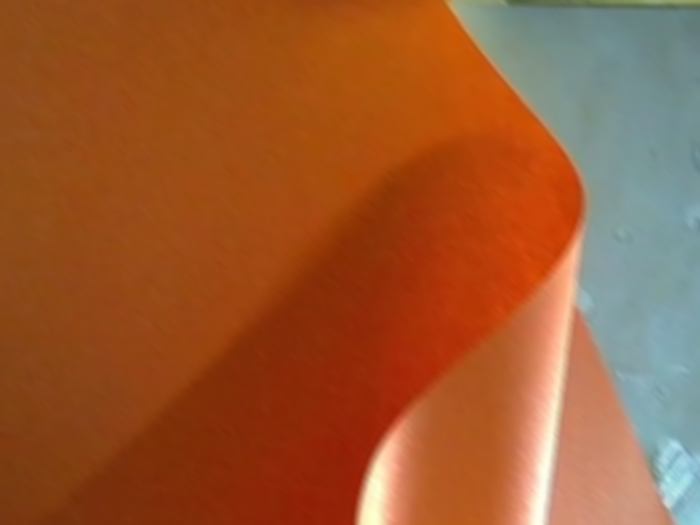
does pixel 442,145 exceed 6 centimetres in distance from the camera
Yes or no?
Yes
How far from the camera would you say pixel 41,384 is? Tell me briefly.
About 9.1 centimetres.
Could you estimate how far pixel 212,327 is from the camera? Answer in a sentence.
Its depth is about 10.4 centimetres.
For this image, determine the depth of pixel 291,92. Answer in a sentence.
That's 11.2 centimetres.
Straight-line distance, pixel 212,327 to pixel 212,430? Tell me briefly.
roughly 1.1 centimetres
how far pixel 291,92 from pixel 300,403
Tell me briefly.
Close to 3.6 centimetres.
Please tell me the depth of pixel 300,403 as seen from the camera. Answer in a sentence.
I'd estimate 11.1 centimetres.
